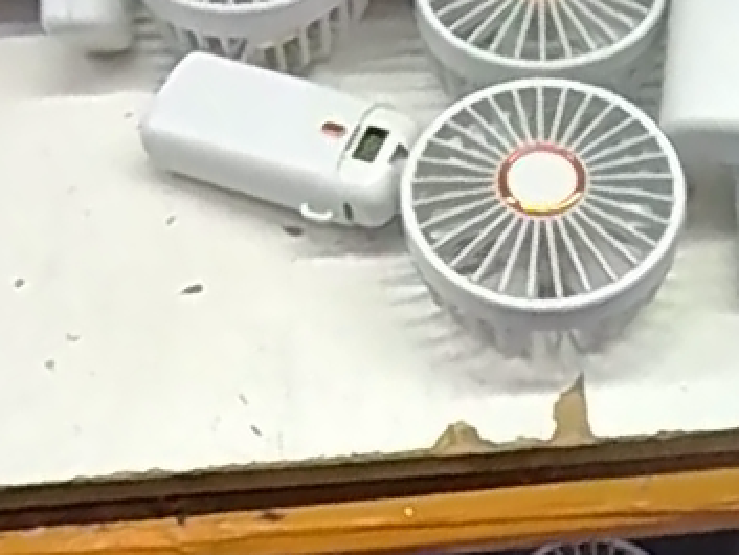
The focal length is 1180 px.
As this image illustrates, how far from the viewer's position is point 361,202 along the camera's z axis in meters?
0.39

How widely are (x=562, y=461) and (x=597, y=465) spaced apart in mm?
13

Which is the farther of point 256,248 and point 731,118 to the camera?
point 256,248

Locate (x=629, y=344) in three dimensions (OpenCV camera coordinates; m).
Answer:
(0.085, 0.022, 0.383)

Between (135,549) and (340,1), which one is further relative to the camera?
(340,1)

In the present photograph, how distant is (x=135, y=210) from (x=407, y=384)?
117mm

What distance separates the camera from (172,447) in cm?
37.0

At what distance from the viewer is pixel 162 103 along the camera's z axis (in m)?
0.41

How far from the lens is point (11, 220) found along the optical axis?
41.8cm

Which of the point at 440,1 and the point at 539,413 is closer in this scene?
the point at 539,413

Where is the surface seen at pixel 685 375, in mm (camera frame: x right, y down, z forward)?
(102, 32, 377)

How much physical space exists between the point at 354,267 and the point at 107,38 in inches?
5.40

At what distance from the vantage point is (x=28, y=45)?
1.519 feet

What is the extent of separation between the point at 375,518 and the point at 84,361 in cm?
10.7

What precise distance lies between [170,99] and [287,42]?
0.158ft

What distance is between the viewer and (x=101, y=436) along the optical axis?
0.37 metres

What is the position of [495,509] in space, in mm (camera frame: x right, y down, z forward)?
(41, 75, 383)

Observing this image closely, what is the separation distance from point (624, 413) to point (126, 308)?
16.7cm

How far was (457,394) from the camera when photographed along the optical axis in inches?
14.78

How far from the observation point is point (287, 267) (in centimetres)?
40.6

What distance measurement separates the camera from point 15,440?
373 millimetres
